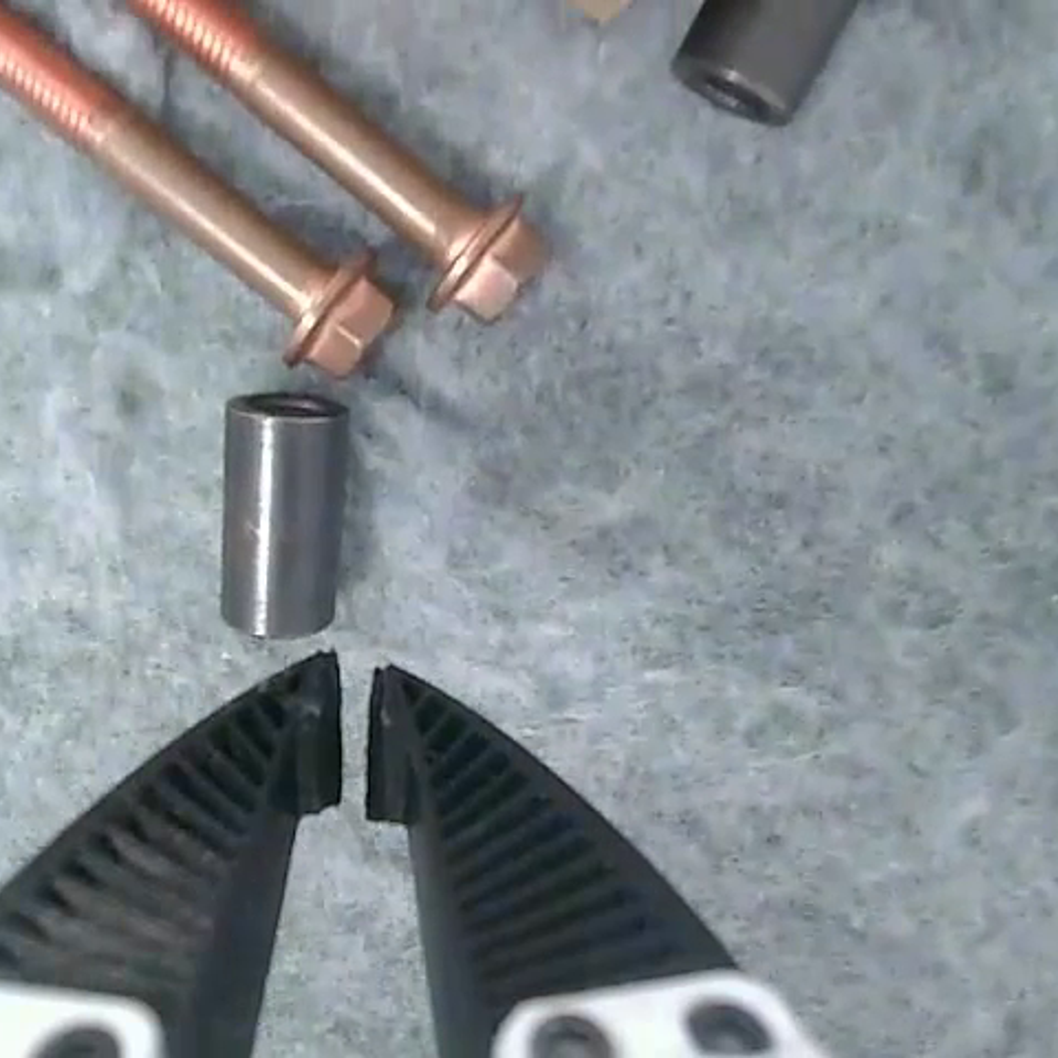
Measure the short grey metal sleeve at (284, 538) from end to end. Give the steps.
Actual size ≈ 3.7 cm
Endpoints: (282, 638), (287, 393)
Apparent size = √((287 − 282)² + (638 − 393)²) = 245 px
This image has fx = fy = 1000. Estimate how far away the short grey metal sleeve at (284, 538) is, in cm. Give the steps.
Depth = focal length × actual size ÷ apparent size = 1000 × 3.7 ÷ 245 = 15.1 cm
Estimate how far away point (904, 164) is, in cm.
14.3
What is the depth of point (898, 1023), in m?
0.184
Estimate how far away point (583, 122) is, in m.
0.144
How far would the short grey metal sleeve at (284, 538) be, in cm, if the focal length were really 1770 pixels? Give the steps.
Depth = focal length × actual size ÷ apparent size = 1770 × 3.7 ÷ 245 = 26.7 cm
